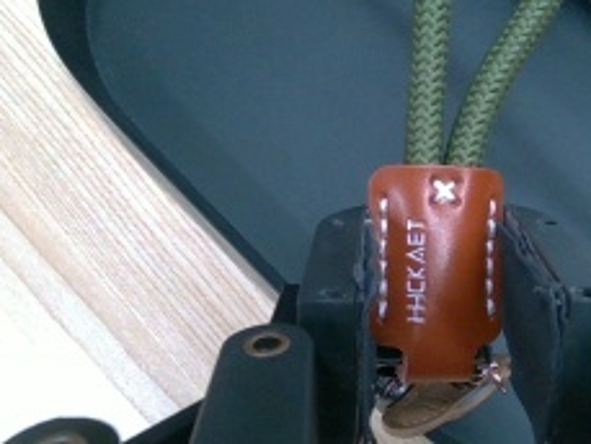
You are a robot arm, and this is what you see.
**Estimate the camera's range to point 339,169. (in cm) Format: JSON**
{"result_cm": 19.9}

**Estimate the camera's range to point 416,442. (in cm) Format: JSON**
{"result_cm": 17.3}

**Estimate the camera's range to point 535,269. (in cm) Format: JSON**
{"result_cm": 7.9}

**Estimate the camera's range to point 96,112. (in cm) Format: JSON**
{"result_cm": 22.9}

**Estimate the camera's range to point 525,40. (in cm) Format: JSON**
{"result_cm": 9.9}

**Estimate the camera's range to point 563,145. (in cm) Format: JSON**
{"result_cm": 18.1}

